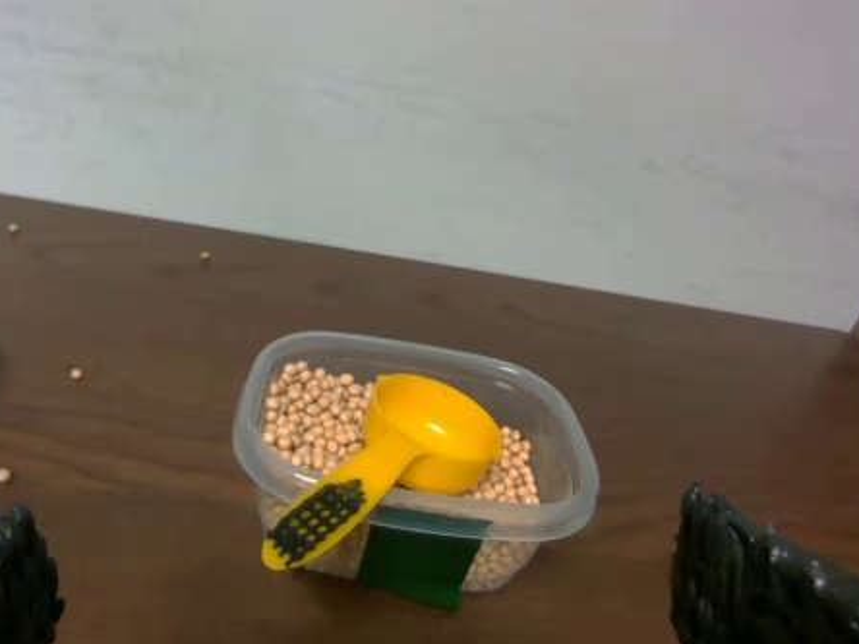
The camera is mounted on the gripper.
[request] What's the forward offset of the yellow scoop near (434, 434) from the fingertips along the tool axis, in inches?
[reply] 6.8 in
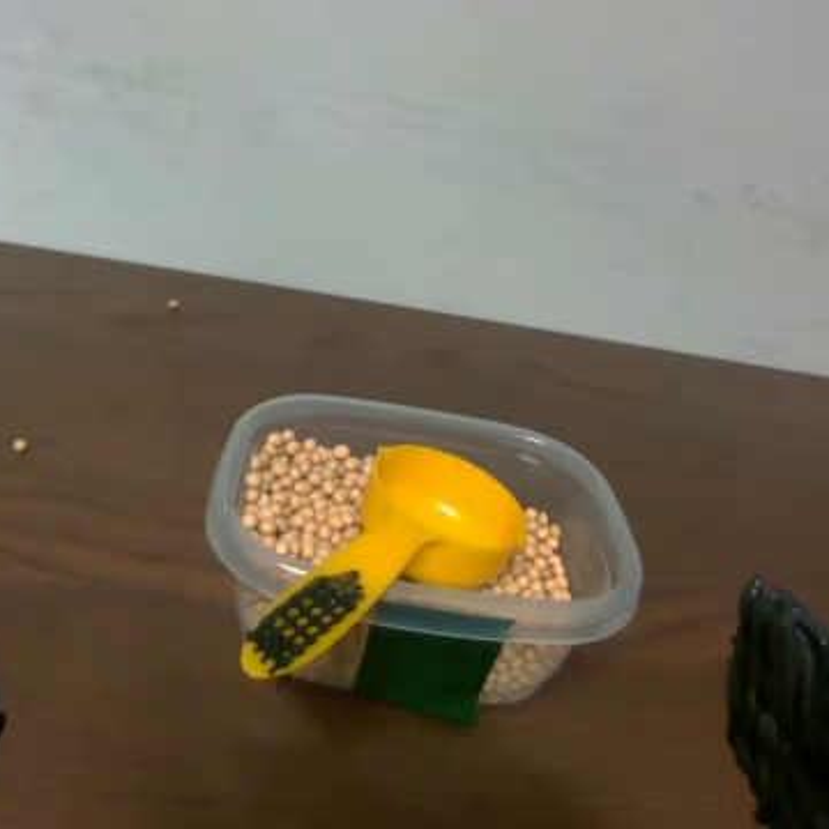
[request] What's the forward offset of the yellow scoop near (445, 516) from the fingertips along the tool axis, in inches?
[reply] 6.8 in
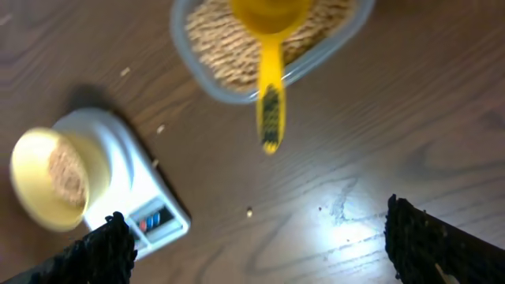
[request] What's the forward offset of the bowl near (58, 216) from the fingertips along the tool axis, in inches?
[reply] 7.0 in
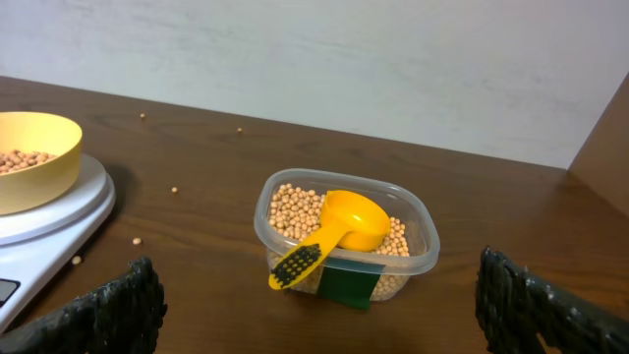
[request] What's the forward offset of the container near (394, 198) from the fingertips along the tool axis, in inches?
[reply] 8.6 in
